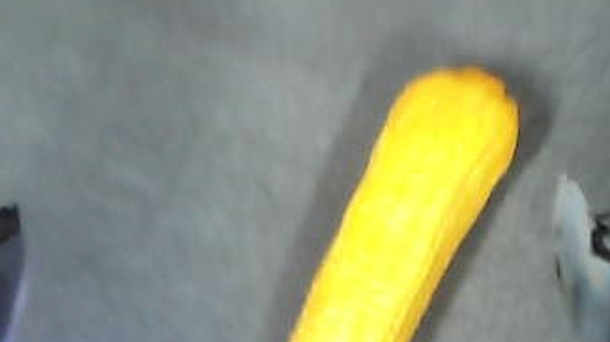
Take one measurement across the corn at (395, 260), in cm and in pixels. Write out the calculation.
True span ~ 3.6 cm
Edges: (339, 231), (439, 282)
Span in the image = sqrt((439 - 339)**2 + (282 - 231)**2) = 112 px
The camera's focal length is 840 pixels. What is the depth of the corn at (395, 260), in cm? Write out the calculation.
Distance = focal length * true span / span in the image = 840 * 3.6 / 112 = 27.0 cm
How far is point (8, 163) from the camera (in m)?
0.36
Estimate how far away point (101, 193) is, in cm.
34.3
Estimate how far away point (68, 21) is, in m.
0.37
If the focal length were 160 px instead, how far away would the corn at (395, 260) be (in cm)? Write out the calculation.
Distance = focal length * true span / span in the image = 160 * 3.6 / 112 = 5.1 cm
